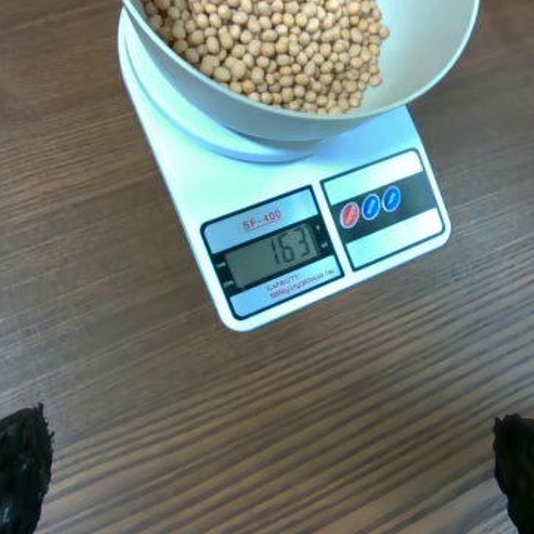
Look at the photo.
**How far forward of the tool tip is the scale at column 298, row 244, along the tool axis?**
Approx. 18 centimeters

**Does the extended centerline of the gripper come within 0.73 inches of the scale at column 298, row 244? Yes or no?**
No

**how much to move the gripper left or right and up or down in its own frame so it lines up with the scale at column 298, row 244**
Right: 1 centimeter; down: 3 centimeters

